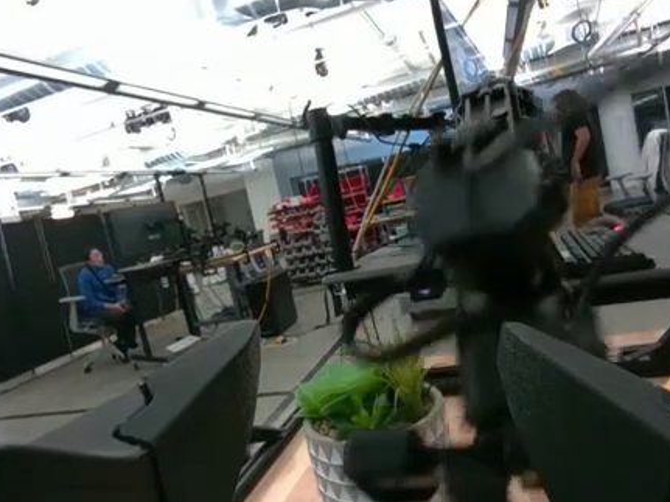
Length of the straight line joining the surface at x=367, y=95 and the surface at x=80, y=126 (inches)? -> 124.7 inches
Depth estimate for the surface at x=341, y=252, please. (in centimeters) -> 119.1 centimeters
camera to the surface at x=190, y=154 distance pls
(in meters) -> 5.748 meters
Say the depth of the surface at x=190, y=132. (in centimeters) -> 571.1 centimeters
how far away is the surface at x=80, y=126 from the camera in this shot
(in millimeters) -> 5520 millimeters
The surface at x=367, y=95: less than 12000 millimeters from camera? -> yep
